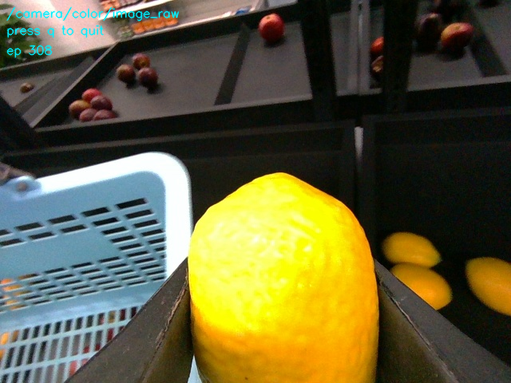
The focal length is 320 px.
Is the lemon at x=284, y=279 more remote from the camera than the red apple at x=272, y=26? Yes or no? No.
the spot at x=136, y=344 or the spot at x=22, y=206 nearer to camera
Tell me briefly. Closer: the spot at x=136, y=344
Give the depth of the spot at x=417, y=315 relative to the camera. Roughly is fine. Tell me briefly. About 3 inches from the camera.
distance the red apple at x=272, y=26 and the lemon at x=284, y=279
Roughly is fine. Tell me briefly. Roughly 49 inches in a straight line.
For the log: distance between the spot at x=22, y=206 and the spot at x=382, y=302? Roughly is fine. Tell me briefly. Around 11 inches, point to point.
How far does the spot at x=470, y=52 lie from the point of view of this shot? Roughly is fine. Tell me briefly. Maybe 34 inches.
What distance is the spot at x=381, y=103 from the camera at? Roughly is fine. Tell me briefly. Depth: 27 inches.
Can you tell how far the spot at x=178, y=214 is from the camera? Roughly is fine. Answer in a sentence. It's roughly 8 inches from the lens.
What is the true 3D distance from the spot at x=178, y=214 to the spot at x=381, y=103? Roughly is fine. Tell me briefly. Best guess: 24 inches.
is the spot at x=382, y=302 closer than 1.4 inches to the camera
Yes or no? No.
